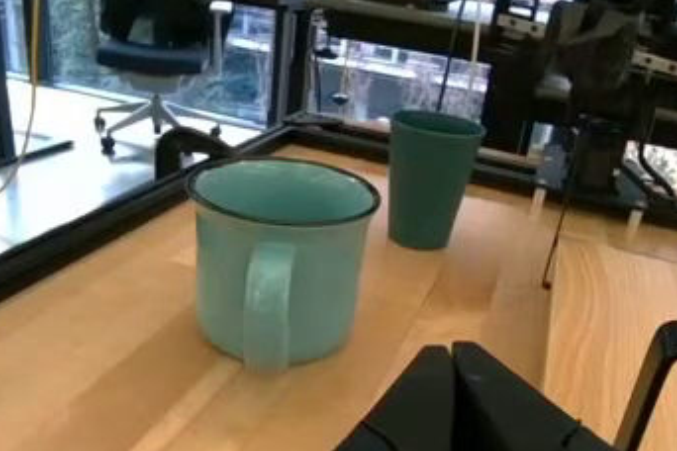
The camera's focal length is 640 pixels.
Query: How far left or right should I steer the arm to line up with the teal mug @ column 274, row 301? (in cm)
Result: About 7.0 centimeters left.
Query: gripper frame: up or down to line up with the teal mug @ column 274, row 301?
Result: Move the gripper down.
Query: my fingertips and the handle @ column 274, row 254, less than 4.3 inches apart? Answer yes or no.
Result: No.
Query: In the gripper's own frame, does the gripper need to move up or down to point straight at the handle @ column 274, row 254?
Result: The gripper should go down.
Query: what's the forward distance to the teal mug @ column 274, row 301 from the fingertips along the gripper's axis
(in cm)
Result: The teal mug @ column 274, row 301: 20.0 centimeters.
